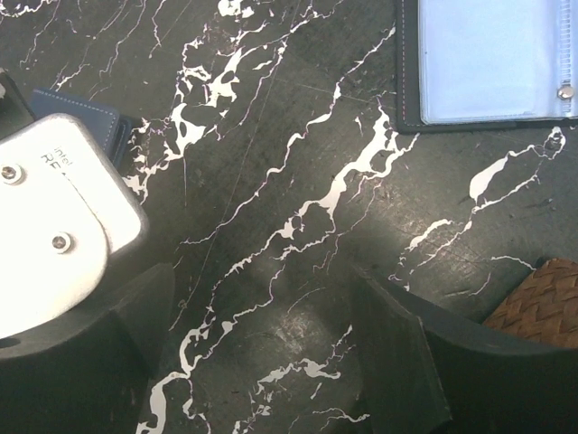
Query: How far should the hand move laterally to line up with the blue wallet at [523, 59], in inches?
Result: From here, 5.5 in to the right.
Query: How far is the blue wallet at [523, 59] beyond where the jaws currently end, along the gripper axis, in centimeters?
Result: 10.3 cm from the fingertips.
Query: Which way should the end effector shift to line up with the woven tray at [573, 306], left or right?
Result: right
